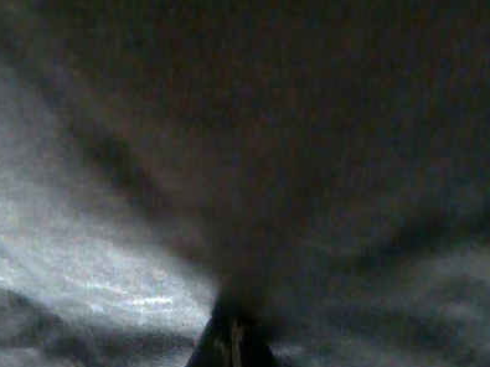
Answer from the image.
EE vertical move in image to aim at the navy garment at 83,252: up
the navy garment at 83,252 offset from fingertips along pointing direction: 0.5 in
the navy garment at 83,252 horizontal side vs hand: left
